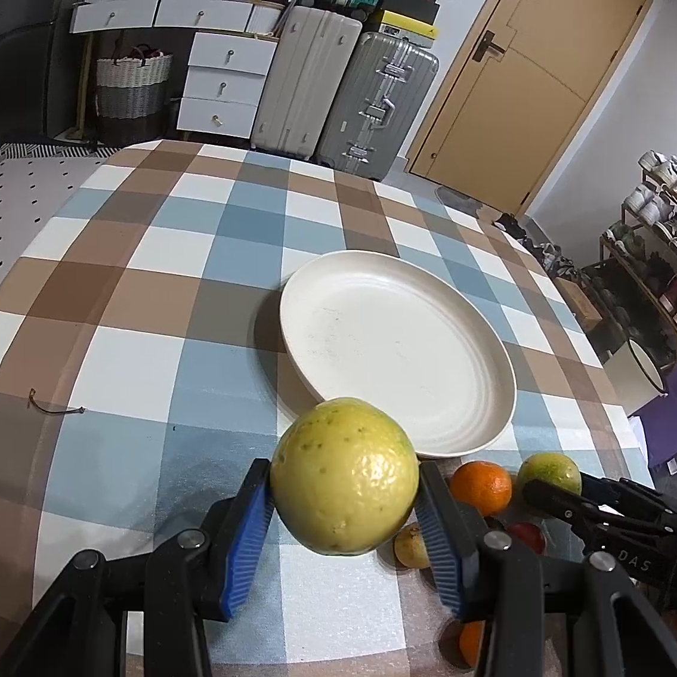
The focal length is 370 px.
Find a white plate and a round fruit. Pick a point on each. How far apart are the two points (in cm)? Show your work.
White plate: at (376, 329), depth ≈ 29.5 cm
Round fruit: at (342, 478), depth ≈ 9.7 cm
Gap in the image plane ≈ 6.9 cm
Depth gap = 29.5 - 9.7 = 19.8 cm
Distance = √(gap in the image plane² + depth gap²) = √(6.9² + 19.8²) = 21.0 cm
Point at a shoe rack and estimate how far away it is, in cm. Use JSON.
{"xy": [630, 222], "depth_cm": 134.6}
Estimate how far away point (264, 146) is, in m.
1.511
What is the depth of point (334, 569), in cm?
17.6
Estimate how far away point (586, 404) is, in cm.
36.3
